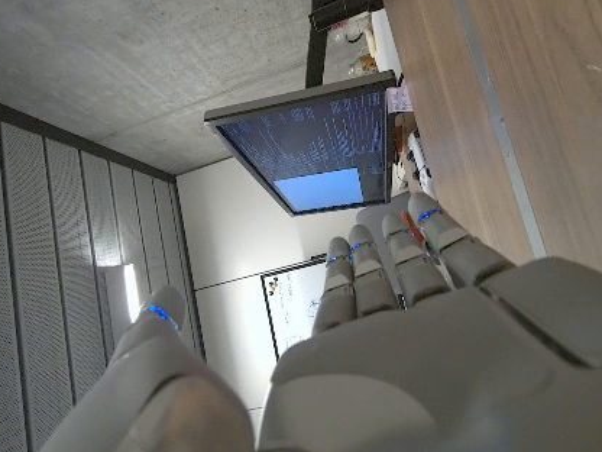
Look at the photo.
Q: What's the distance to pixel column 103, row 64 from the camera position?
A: The depth is 5 ft.
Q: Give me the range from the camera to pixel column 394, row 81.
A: It's 2 ft away.
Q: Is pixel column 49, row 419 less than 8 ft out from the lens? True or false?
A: true
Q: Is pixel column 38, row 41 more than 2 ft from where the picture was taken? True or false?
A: true
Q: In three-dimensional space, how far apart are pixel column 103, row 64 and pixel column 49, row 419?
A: approx 5 ft
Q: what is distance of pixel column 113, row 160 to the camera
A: 7 ft.
